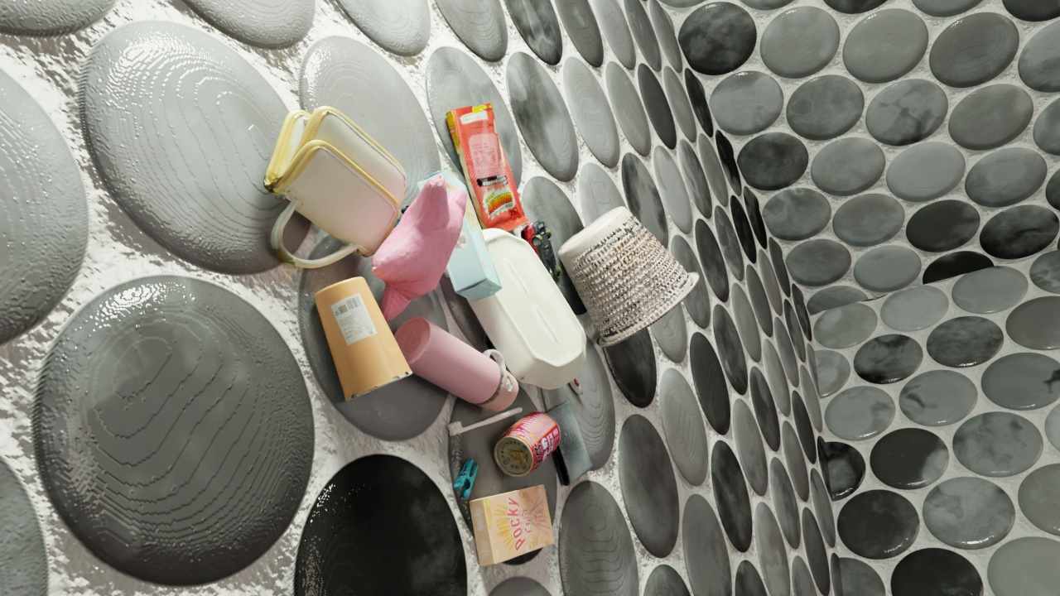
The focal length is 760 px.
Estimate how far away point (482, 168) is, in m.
1.18
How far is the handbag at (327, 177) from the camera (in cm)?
86.3
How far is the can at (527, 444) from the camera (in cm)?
107.5
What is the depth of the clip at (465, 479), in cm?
97.9
